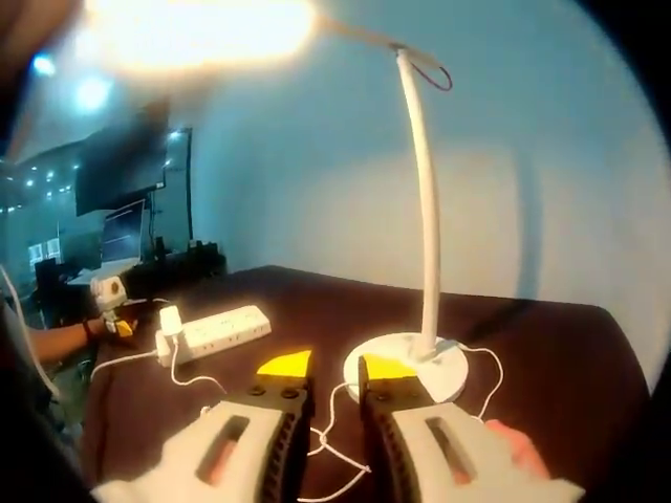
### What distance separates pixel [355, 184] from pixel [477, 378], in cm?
The distance is about 53.6 centimetres.

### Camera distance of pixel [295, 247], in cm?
Roughly 83.8 centimetres.

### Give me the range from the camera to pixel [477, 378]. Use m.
Close to 0.182 metres.

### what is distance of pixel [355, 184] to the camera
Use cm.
It's 59.2 centimetres away.

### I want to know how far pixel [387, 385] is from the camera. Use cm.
About 7.2 centimetres from the camera.

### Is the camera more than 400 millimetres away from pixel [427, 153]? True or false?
false

